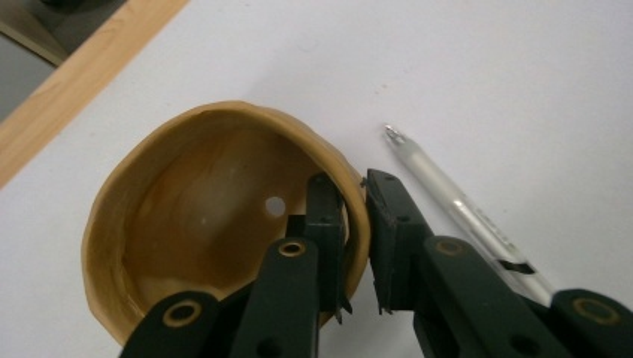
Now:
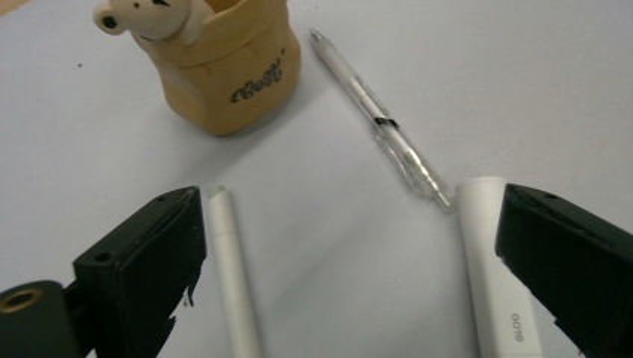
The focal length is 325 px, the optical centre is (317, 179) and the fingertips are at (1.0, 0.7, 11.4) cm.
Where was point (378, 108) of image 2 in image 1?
[500, 244]
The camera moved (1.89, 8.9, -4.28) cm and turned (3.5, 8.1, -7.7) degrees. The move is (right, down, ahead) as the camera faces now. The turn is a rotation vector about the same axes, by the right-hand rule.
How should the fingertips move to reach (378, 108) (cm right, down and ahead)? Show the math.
In image 1: (500, 244)
Lens distortion: small
Without the rotation = (500, 244) rotated by (-3.5, -8.1, 7.7) degrees = (435, 280)
Disparity in y = 280 - 108 = 172 px
Pixels from centre = 280 - 179 = 101 px
Depth = (focal length * move down - pixels from centre * move ahead) / disparity = (325 * 8.9 - 101 * (-4.28)) / 172 = (2892.5 - (-432.28)) / 172 = 3324.78 / 172 = 19.3 cm
Right of the camera = (x - centre x) * depth / focal length = (378 - 317) * 19.3 / 325 = 3.6 cm
Down from the camera = (y - centre y) * depth / focal length = (108 - 179) * 19.3 / 325 = -4.2 cm
Offset = (right, down, depth) - fingertips = (3.6, -4.2, 19.3) - (1.0, 0.7, 11.4) = (2.6, -4.9, 7.9) cm
Would the fingertips close on that exact spot? no
